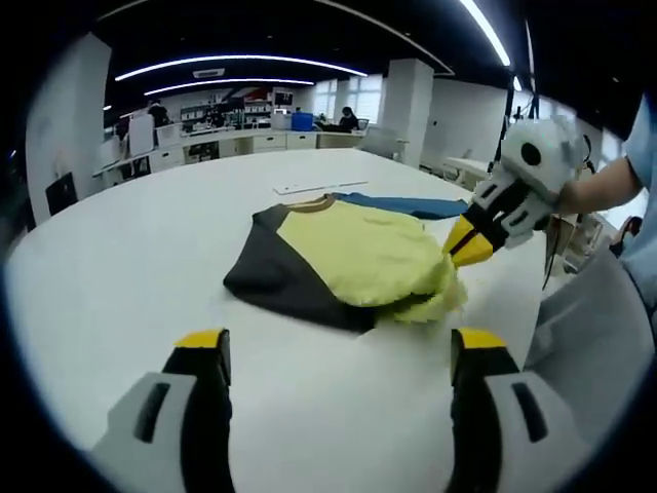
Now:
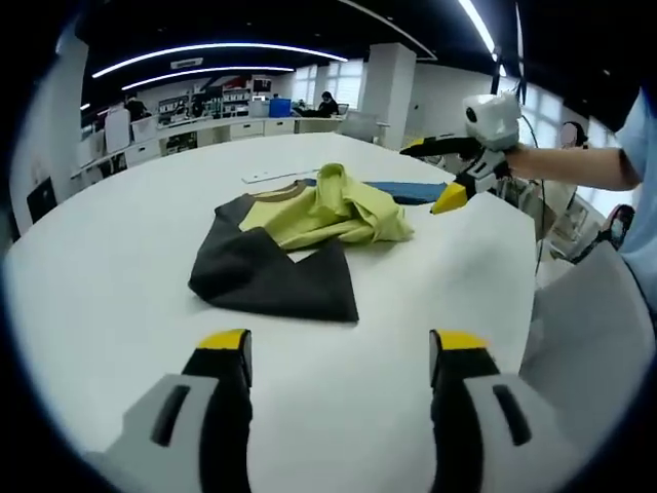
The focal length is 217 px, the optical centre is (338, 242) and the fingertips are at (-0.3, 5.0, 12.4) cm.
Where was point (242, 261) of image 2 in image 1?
[280, 265]
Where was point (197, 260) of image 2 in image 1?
[237, 262]
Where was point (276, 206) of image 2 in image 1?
[309, 217]
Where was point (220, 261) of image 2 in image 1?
[259, 263]
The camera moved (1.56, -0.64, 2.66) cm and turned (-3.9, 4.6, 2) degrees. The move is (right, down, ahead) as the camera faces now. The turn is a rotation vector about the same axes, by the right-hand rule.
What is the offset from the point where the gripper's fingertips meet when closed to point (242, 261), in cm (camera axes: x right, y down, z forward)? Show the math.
In image 1: (280, 265)
Lens distortion: too large to triangulate
Depth ≈ 22.4 cm
Right of the camera ≈ -10.6 cm
Down from the camera ≈ 2.1 cm
From the fingertips = (right, down, depth) − fingertips = (-10.6, 2.1, 22.4) − (-0.3, 5.0, 12.4) = (-10.3, -2.9, 10.0) cm
If I closed now, would that point be between the fingertips? no
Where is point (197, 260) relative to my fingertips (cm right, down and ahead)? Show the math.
In image 1: (237, 262)
Lens distortion: too large to triangulate
Depth ≈ 20.5 cm
Right of the camera ≈ -15.7 cm
Down from the camera ≈ 2.0 cm
From the fingertips = (right, down, depth) − fingertips = (-15.7, 2.0, 20.5) − (-0.3, 5.0, 12.4) = (-15.4, -3.0, 8.1) cm
If I closed now, would that point be between the fingertips? no
